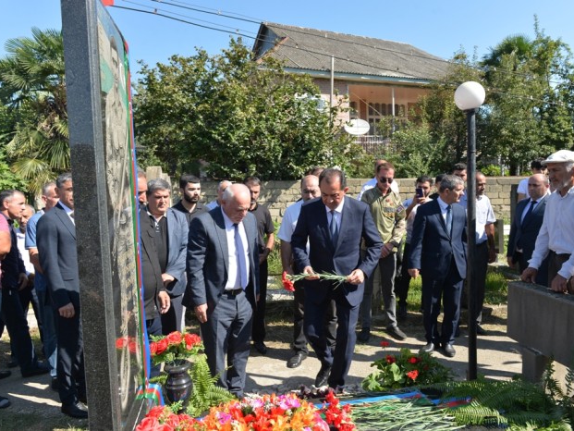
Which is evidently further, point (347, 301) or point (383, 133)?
point (383, 133)

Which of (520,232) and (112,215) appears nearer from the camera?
(112,215)

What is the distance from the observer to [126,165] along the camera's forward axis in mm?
2171

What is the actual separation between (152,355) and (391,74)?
24459 mm

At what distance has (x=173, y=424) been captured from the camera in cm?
213

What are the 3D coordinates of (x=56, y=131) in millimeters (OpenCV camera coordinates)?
(-6101, -2218, 12951)

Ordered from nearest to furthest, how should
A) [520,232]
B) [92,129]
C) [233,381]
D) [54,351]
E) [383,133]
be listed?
[92,129]
[233,381]
[54,351]
[520,232]
[383,133]

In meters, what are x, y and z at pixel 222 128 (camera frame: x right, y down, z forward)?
(-1.70, -2.29, 12.80)

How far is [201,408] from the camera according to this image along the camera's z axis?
2.94 meters

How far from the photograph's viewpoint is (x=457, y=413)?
9.13 feet

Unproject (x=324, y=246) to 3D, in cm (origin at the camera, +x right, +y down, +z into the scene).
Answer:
(35, 28, 449)

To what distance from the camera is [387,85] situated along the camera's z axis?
2567cm

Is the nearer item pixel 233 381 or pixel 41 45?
pixel 233 381

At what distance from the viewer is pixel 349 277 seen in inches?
168

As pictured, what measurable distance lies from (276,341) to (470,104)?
3.71 m

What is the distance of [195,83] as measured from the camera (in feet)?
46.4

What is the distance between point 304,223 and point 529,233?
3.08 m

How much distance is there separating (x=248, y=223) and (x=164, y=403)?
187 cm

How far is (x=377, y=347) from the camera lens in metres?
6.00

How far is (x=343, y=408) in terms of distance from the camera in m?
2.60

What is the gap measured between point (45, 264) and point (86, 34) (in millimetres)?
2984

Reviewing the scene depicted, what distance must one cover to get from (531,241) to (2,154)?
1298 centimetres

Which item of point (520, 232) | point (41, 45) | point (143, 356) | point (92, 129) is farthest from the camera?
point (41, 45)
